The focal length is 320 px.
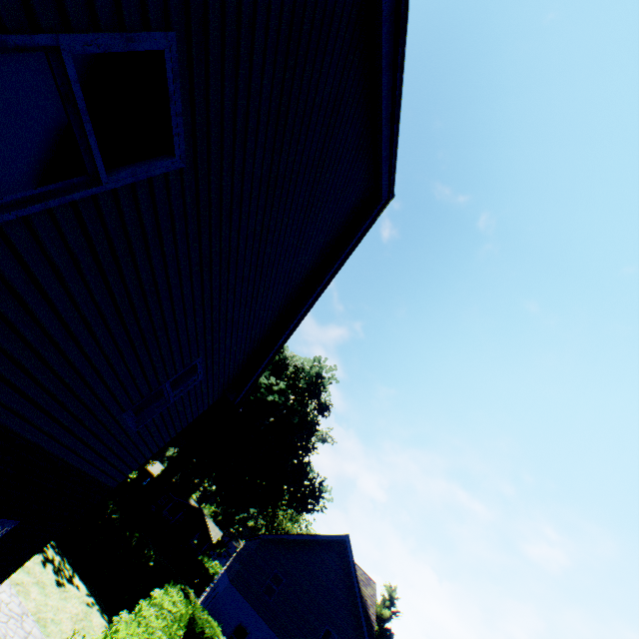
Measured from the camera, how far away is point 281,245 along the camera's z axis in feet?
19.1

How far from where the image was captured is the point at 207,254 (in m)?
4.31

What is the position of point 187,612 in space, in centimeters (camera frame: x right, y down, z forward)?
(-518, 1148, 1252)

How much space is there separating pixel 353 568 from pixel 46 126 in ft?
103

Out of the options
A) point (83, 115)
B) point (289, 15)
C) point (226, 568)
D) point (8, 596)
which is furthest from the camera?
point (226, 568)

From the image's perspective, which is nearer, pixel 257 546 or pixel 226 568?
pixel 257 546

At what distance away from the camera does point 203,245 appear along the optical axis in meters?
4.12

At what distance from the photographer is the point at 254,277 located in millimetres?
5820

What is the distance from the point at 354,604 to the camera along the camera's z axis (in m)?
23.7

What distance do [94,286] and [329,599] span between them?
2928cm

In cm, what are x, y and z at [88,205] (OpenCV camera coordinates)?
(-192, -95, 265)

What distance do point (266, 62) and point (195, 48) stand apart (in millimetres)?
819

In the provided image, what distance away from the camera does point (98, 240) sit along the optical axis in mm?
2930

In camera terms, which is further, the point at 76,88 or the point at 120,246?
the point at 120,246

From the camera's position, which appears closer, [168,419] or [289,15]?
[289,15]

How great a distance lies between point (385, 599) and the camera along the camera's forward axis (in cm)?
4206

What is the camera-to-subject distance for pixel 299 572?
78.4 feet

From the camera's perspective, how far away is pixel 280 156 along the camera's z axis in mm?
4160

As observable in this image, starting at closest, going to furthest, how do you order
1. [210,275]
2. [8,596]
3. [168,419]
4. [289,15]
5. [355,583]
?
[289,15]
[210,275]
[168,419]
[8,596]
[355,583]

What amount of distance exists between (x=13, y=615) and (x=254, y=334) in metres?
9.88

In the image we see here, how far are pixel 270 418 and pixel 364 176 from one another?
29.8 metres

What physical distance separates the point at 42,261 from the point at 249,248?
274 centimetres

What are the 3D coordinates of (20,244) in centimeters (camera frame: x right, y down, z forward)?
(-229, -58, 244)
